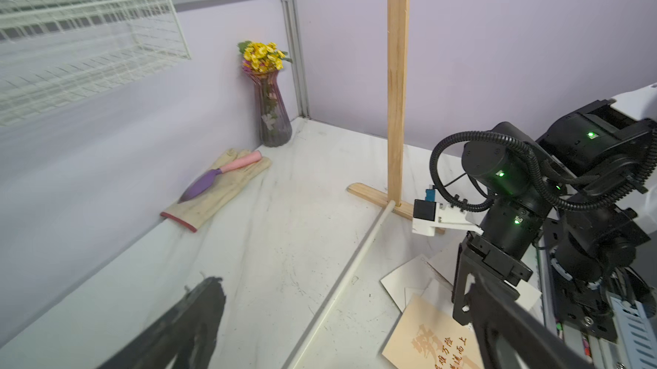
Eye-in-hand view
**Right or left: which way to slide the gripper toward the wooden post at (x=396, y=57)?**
right

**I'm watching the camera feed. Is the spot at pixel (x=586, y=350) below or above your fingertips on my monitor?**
below

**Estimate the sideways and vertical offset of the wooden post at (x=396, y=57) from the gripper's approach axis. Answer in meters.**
0.071 meters to the right, then 0.034 meters up

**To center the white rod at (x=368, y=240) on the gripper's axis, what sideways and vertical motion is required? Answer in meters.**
0.036 meters to the right, then 0.267 meters down

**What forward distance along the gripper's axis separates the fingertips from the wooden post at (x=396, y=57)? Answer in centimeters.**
about 33.7 centimeters

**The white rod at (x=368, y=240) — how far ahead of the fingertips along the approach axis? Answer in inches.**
about 11.2 inches

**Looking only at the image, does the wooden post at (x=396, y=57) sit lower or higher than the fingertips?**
higher

